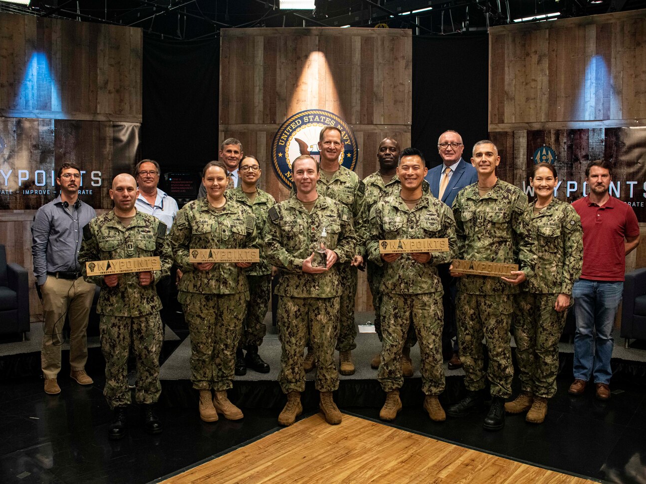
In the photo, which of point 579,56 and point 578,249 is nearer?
point 578,249

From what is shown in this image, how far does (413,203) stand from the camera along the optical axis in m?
3.89

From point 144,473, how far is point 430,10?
9590mm

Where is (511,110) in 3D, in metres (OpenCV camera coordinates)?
(2.29, -1.59, 6.65)

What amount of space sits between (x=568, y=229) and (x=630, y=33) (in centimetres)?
362

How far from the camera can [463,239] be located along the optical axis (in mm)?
4072

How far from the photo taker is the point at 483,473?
3247 millimetres

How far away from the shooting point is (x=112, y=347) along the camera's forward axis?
3.63m

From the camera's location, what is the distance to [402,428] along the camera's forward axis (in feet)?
12.8

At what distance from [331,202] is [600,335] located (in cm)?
256

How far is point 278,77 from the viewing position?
22.6ft

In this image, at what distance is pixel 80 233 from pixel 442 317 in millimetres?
3098

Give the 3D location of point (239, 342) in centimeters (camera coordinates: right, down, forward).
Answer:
(-67, 82, 442)

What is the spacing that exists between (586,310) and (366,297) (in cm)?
291

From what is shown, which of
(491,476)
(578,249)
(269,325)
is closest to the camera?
(491,476)

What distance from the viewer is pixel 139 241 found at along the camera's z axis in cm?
367

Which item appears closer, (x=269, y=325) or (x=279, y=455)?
(x=279, y=455)

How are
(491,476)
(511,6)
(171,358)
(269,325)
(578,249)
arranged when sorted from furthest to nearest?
(511,6), (269,325), (171,358), (578,249), (491,476)

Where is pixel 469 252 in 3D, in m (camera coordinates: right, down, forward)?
(1.05, 0.07, 3.92)

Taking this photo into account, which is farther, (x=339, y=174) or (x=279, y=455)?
(x=339, y=174)

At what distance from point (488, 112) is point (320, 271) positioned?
413cm

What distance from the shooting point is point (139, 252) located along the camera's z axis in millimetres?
3672

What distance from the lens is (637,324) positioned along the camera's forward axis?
5.24m
